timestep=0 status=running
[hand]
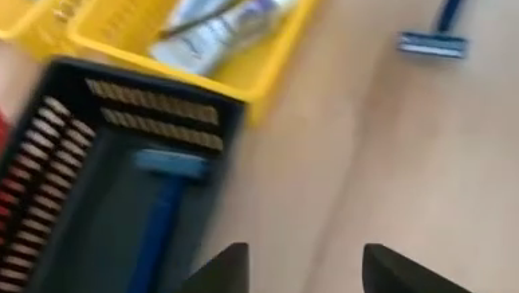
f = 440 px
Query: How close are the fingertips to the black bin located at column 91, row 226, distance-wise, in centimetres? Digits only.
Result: 17.6
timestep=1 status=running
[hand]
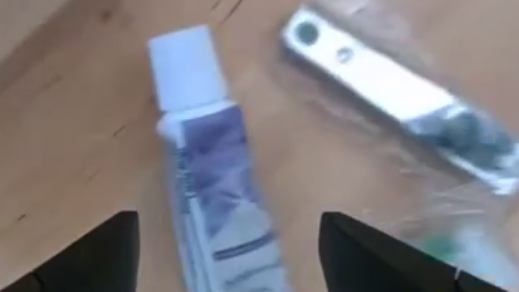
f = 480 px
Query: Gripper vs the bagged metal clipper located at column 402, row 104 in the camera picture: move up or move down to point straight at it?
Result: up
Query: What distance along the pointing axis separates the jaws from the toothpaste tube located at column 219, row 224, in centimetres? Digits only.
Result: 0.9
